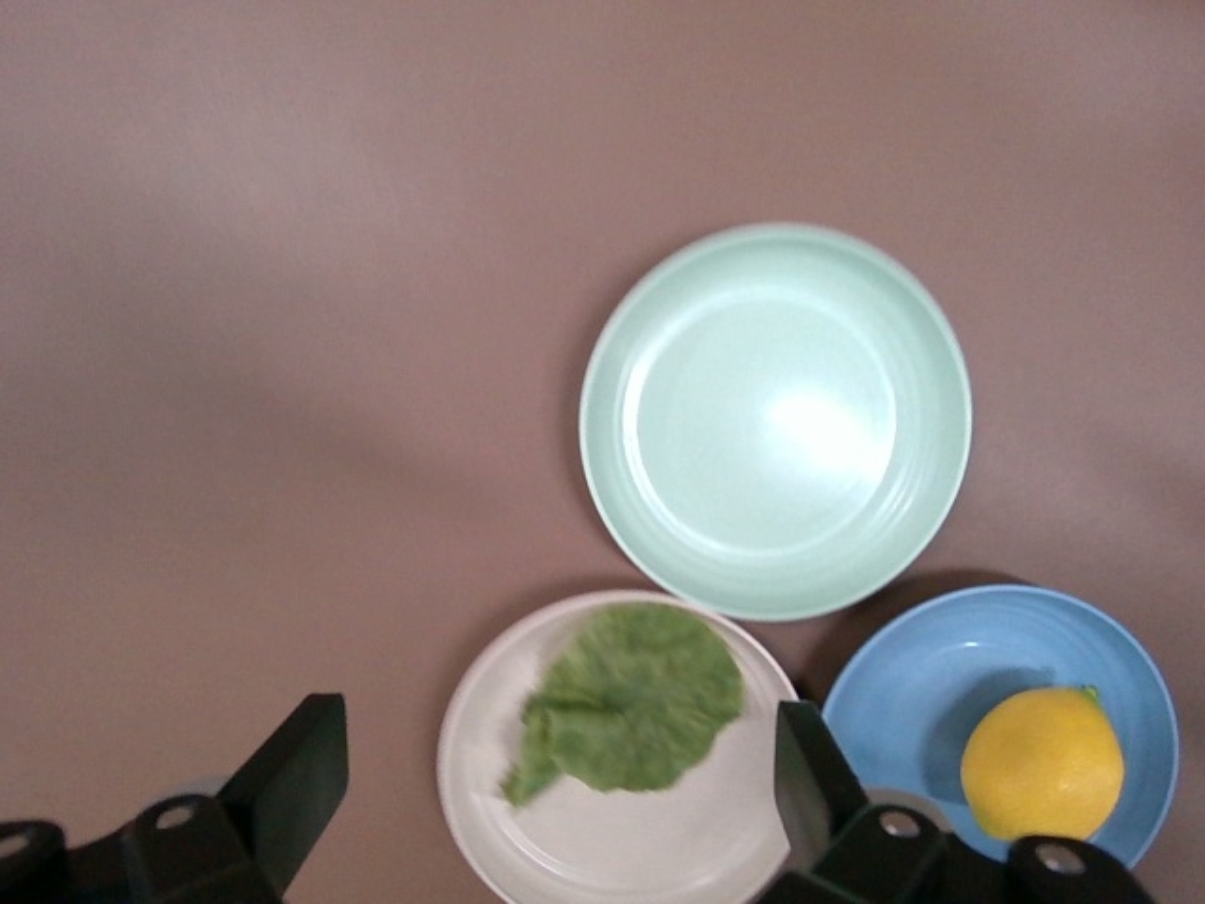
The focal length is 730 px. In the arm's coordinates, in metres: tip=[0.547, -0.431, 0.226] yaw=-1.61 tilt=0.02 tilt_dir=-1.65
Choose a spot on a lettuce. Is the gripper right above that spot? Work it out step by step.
Lettuce: at (629, 710)
Going straight down, the gripper lands at: (582, 536)
Error right in the picture ~ 0.024 m
Error up in the picture ~ -0.093 m
Picture right, in the arm's axes = (cos(yaw), sin(yaw)) = (cos(-1.61), sin(-1.61)) = (-0.039, -0.999)
Picture up, in the arm's axes = (-sin(yaw), cos(yaw)) = (0.999, -0.039)
Move = error right * picture right + error up * picture up = 0.024 * (-0.039, -0.999) + (-0.093) * (0.999, -0.039) = (-0.094, -0.020) m
New position = tip + move = (0.547, -0.431) + (-0.094, -0.020) = (0.453, -0.451) m
Length of the move = sqrt((-0.094)**2 + (-0.020)**2) = 0.096 m
Lined up (within 0.02 m)? 0.096 >= 0.02, so no
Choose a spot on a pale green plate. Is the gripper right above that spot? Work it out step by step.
Pale green plate: at (776, 424)
Going straight down, the gripper lands at: (582, 536)
Error right in the picture ~ 0.105 m
Error up in the picture ~ 0.058 m
Picture right, in the arm's axes = (cos(yaw), sin(yaw)) = (cos(-1.61), sin(-1.61)) = (-0.039, -0.999)
Picture up, in the arm's axes = (-sin(yaw), cos(yaw)) = (0.999, -0.039)
Move = error right * picture right + error up * picture up = 0.105 * (-0.039, -0.999) + 0.058 * (0.999, -0.039) = (0.054, -0.107) m
New position = tip + move = (0.547, -0.431) + (0.054, -0.107) = (0.601, -0.538) m
Length of the move = sqrt(0.054**2 + (-0.107)**2) = 0.120 m
Lined up (within 0.02 m)? 0.120 >= 0.02, so no
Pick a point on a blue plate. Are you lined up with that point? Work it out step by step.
Blue plate: at (910, 697)
Going straight down, the gripper lands at: (582, 536)
Error right in the picture ~ 0.178 m
Error up in the picture ~ -0.093 m
Picture right, in the arm's axes = (cos(yaw), sin(yaw)) = (cos(-1.61), sin(-1.61)) = (-0.039, -0.999)
Picture up, in the arm's axes = (-sin(yaw), cos(yaw)) = (0.999, -0.039)
Move = error right * picture right + error up * picture up = 0.178 * (-0.039, -0.999) + (-0.093) * (0.999, -0.039) = (-0.100, -0.174) m
New position = tip + move = (0.547, -0.431) + (-0.100, -0.174) = (0.447, -0.605) m
Length of the move = sqrt((-0.100)**2 + (-0.174)**2) = 0.201 m
Lined up (within 0.02 m)? 0.201 >= 0.02, so no
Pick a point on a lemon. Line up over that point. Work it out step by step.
Lemon: at (1044, 767)
Going straight down, the gripper lands at: (582, 536)
Error right in the picture ~ 0.219 m
Error up in the picture ~ -0.105 m
Picture right, in the arm's axes = (cos(yaw), sin(yaw)) = (cos(-1.61), sin(-1.61)) = (-0.039, -0.999)
Picture up, in the arm's axes = (-sin(yaw), cos(yaw)) = (0.999, -0.039)
Move = error right * picture right + error up * picture up = 0.219 * (-0.039, -0.999) + (-0.105) * (0.999, -0.039) = (-0.113, -0.215) m
New position = tip + move = (0.547, -0.431) + (-0.113, -0.215) = (0.434, -0.646) m
Length of the move = sqrt((-0.113)**2 + (-0.215)**2) = 0.243 m
Lined up before the move (within 0.02 m)? 0.243 >= 0.02, so no
